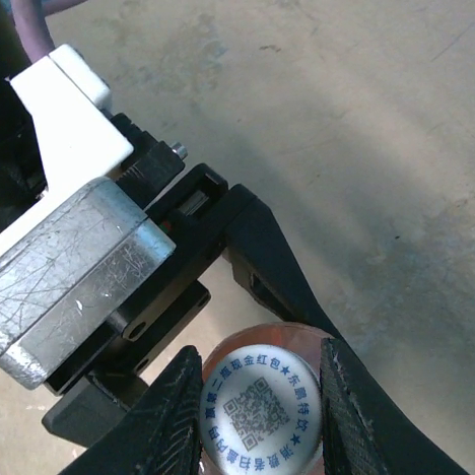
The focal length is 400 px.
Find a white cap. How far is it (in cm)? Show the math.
Location: (260, 398)
Opposite edges: (200, 410), (320, 410)
Size in the image = 320 - 200 = 120 px
Physical size ≈ 2.6 cm
Distance = focal length * physical size / size in the image = 400 * 2.6 / 120 = 8.7 cm
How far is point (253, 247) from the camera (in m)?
0.148
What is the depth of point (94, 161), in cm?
9.0
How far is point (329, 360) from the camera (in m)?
0.086
